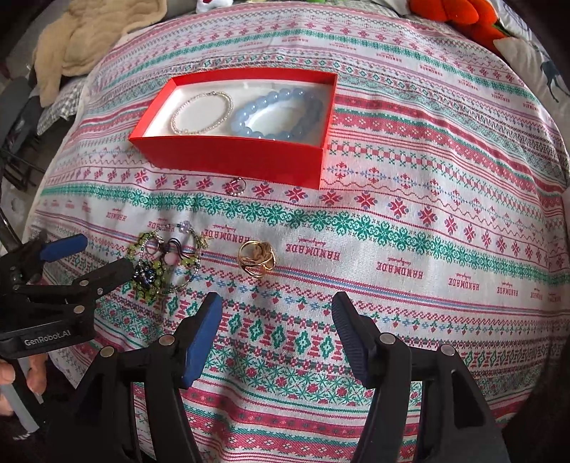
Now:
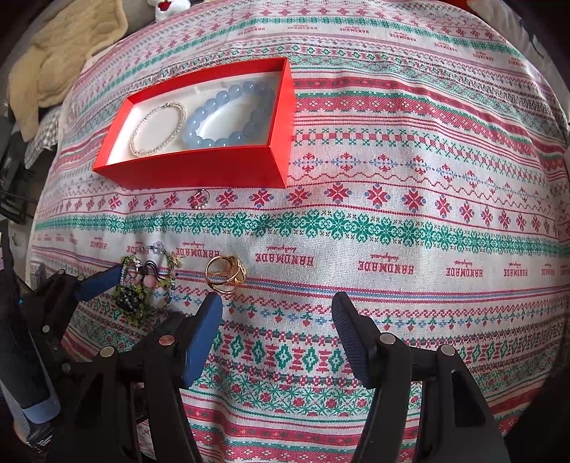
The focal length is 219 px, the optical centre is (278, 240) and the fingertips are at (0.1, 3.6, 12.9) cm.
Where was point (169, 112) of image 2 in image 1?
[215, 100]
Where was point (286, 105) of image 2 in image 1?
[330, 116]
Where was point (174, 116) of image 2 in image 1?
[220, 105]
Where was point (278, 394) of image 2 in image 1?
[294, 379]
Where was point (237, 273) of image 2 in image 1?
[268, 259]
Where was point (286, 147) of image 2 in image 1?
[324, 153]
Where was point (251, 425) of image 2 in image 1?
[261, 411]
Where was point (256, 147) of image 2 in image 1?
[309, 146]
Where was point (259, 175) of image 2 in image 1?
[299, 174]
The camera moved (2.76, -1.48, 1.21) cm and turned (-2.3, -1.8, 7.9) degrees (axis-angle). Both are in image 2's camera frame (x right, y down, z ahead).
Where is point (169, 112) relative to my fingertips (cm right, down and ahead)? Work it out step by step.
In image 1: (215, 100)
Lens distortion: too large to triangulate
Estimated depth ≈ 15.8 cm
Right of the camera ≈ -10.1 cm
Down from the camera ≈ -11.8 cm
Offset = (right, down, depth) - fingertips = (-10.1, -11.8, 15.8) - (0.1, 3.6, 12.9) = (-10.2, -15.4, 2.9) cm
Would the fingertips close on that exact spot? no
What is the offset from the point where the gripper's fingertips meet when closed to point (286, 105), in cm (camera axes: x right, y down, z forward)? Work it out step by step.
In image 1: (330, 116)
Lens distortion: too large to triangulate
Estimated depth ≈ 13.9 cm
Right of the camera ≈ 0.6 cm
Down from the camera ≈ -9.9 cm
Offset = (right, down, depth) - fingertips = (0.6, -9.9, 13.9) - (0.1, 3.6, 12.9) = (0.5, -13.5, 1.0) cm
Would the fingertips close on that exact spot? no
